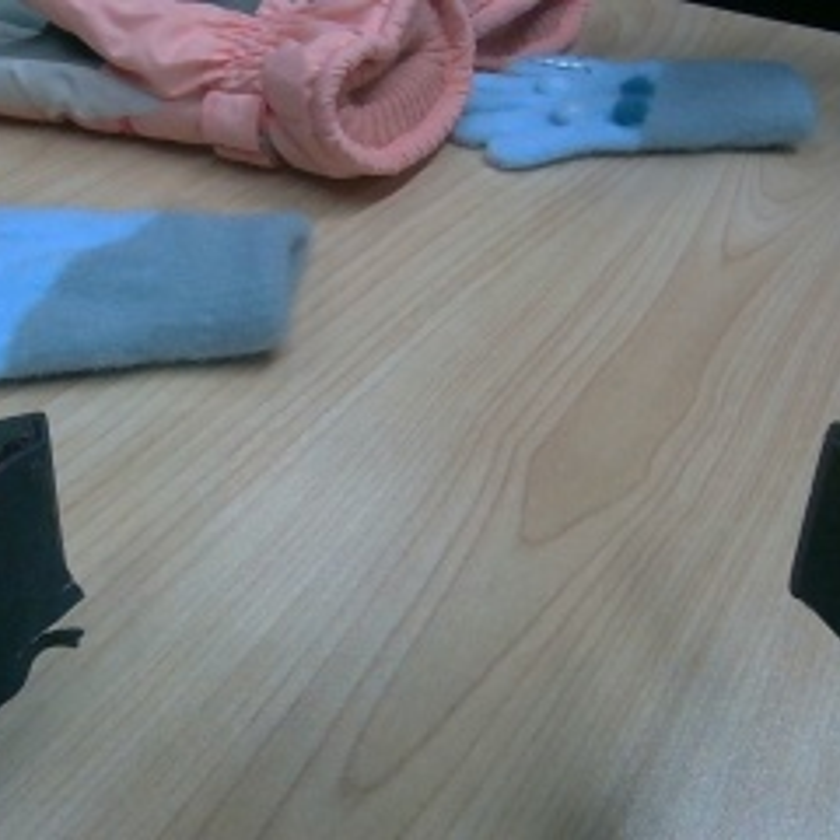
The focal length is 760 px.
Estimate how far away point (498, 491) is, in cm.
15.9
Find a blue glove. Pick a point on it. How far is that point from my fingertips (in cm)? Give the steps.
Where the fingertips would meet: pixel (426, 464), depth ≈ 11.2 cm
Blue glove: pixel (572, 106), depth ≈ 27.2 cm
Ahead = object depth − fingertip depth = 27.2 − 11.2 = 16.0 cm
Right of the fingertips ≈ 6.8 cm
Down from the fingertips ≈ -11.9 cm
Distance = √(ahead² + right² + down²) = √(16.0² + 6.8² + (-11.9)²) = 21.1 cm
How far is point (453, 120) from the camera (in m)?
0.26
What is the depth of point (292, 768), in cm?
11.8
